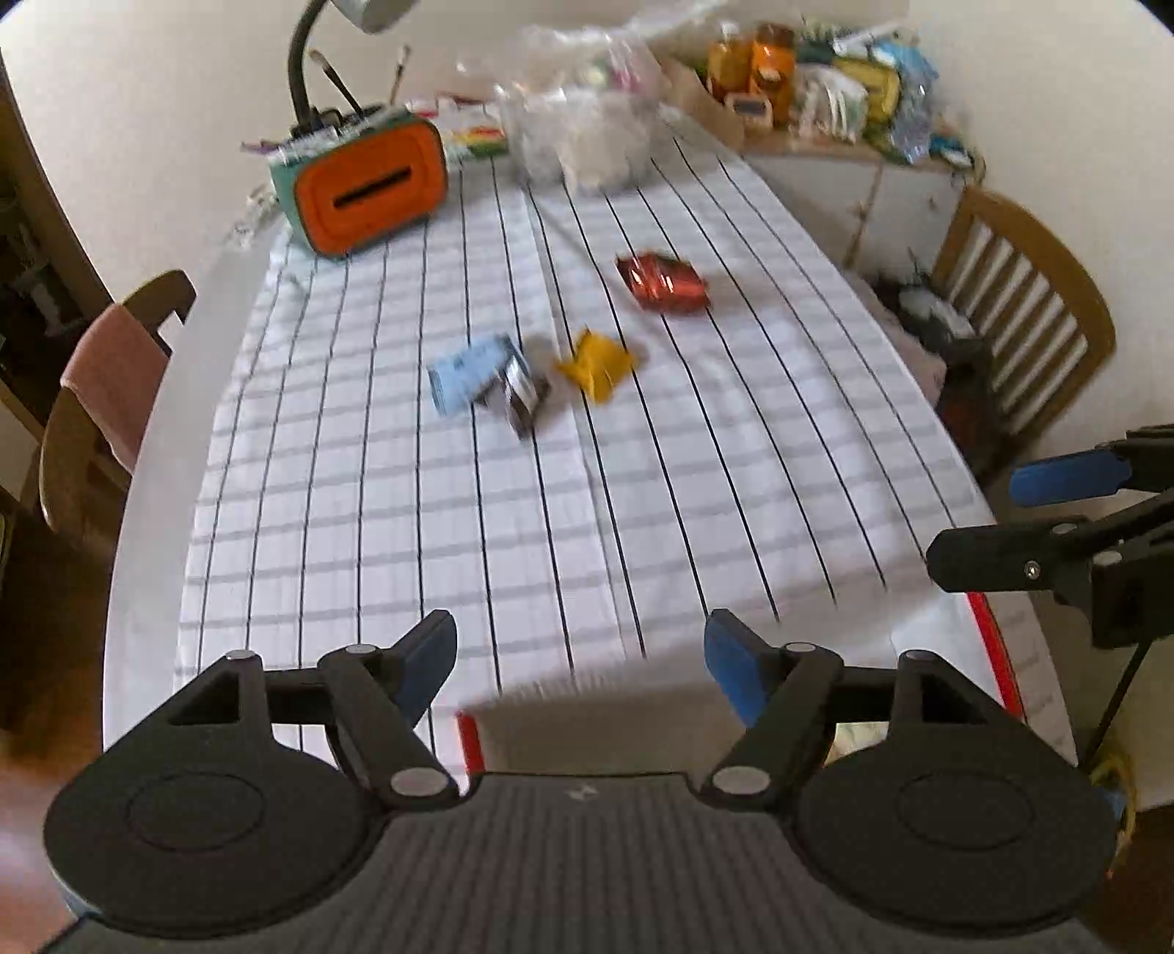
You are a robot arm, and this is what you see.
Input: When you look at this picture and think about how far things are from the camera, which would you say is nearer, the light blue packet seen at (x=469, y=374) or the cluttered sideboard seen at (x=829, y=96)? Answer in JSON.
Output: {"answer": "light blue packet"}
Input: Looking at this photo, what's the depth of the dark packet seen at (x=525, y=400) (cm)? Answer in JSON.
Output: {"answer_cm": 41.6}
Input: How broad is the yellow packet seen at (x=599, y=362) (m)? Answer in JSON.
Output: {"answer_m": 0.053}
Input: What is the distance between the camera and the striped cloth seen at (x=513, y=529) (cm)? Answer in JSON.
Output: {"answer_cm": 39.0}
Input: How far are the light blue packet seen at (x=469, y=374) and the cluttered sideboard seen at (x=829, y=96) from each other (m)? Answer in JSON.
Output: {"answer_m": 0.756}
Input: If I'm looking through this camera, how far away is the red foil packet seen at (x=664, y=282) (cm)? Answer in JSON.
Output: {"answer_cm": 44.7}
